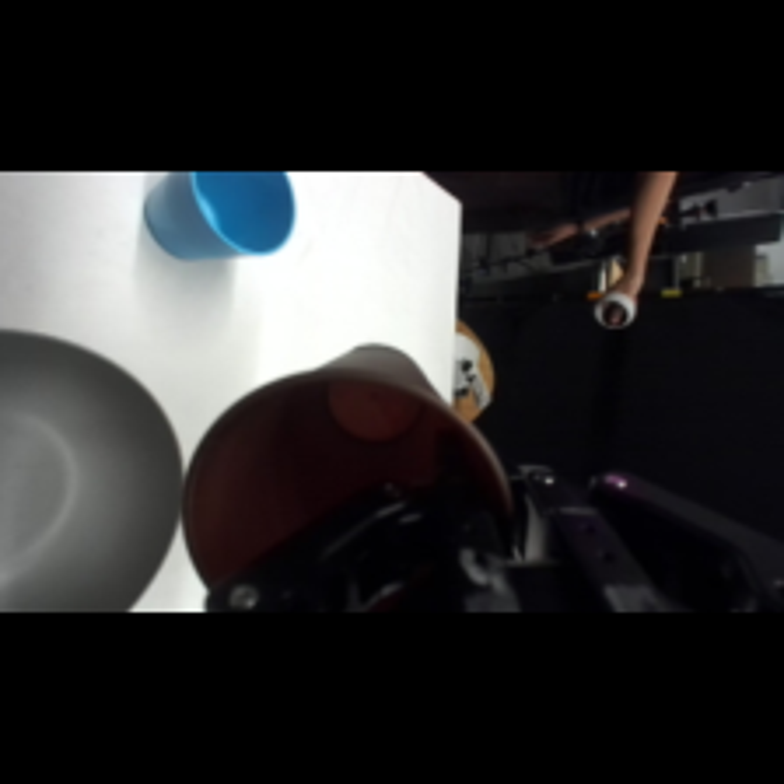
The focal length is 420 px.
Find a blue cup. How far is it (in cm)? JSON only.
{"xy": [194, 215], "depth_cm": 26.0}
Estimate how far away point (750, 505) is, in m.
1.338
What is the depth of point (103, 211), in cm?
28.1
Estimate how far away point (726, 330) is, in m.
1.469
